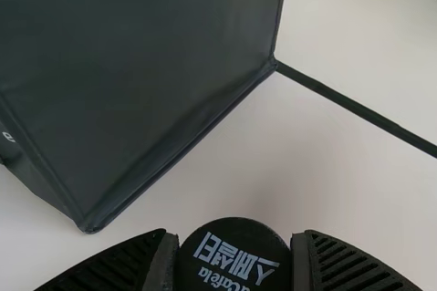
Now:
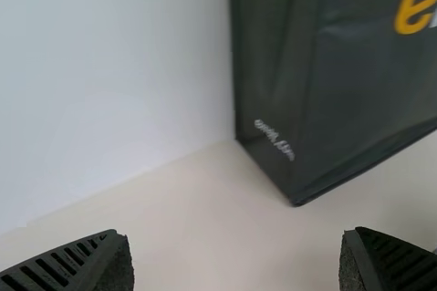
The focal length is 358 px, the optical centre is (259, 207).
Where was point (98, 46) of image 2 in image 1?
out of view
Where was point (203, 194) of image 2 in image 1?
out of view
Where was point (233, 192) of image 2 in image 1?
[3, 239]
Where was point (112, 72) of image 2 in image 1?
out of view
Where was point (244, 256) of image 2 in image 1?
out of view
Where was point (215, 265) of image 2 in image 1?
out of view
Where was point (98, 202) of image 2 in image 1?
out of view
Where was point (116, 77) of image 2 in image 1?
out of view
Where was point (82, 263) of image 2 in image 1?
on the gripper
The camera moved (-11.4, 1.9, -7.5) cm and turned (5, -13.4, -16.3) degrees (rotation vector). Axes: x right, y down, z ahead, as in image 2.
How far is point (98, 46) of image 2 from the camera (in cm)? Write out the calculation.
Same point in image 1: out of view, so can't triangulate
Depth ≈ 29.4 cm
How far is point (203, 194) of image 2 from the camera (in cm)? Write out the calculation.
Same point in image 1: out of view, so can't triangulate
Depth ≈ 40.9 cm
